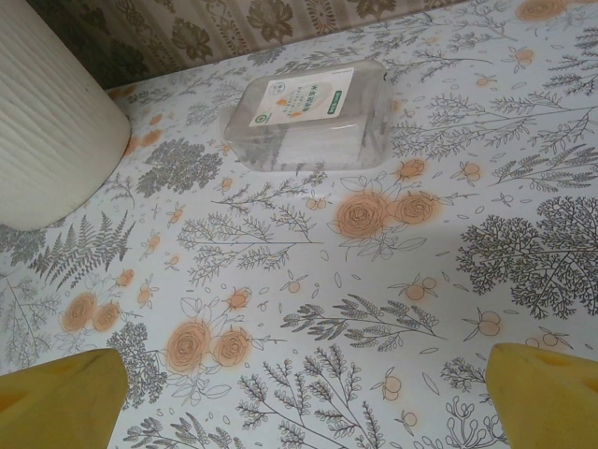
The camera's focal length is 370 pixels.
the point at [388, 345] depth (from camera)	9.1 in
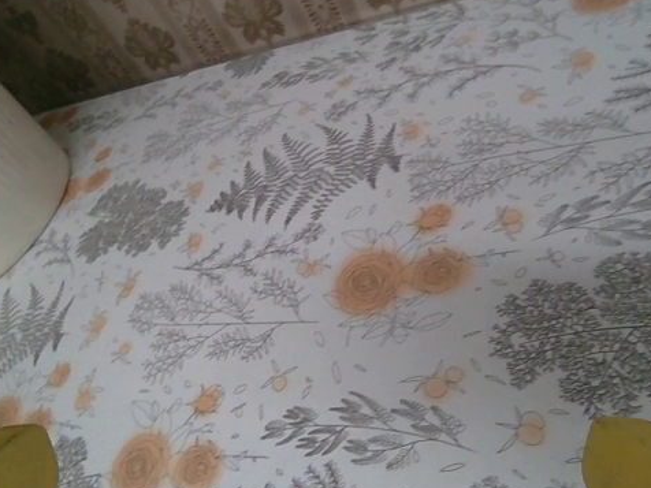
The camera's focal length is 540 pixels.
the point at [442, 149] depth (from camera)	14.0 in
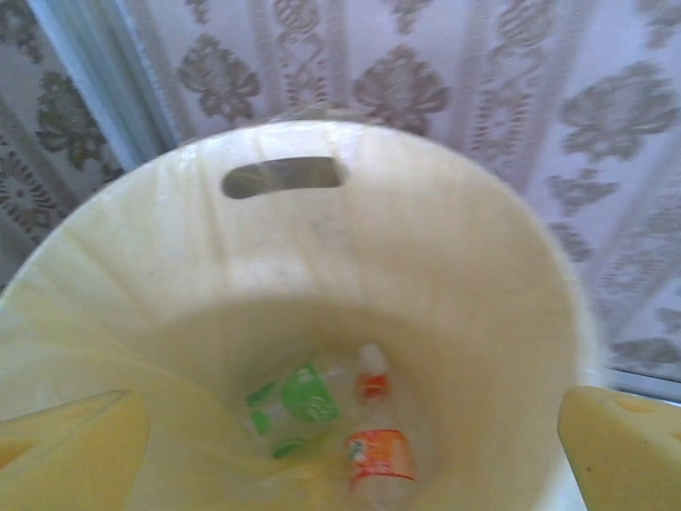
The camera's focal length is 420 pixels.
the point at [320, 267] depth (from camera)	14.0 in
